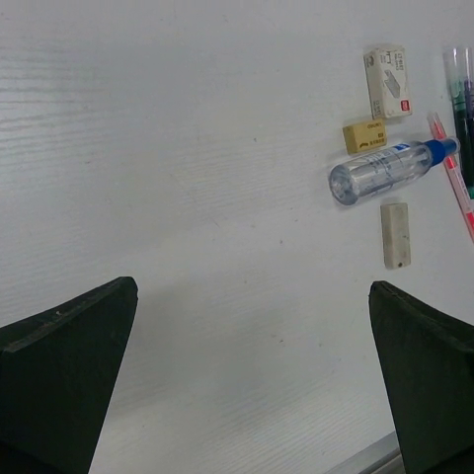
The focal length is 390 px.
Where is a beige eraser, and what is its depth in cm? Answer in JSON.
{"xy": [394, 214], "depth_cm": 31.9}
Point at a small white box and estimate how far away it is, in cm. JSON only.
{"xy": [385, 64], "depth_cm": 30.2}
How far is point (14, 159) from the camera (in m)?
0.205
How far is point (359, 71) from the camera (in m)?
0.309
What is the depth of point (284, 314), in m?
0.286
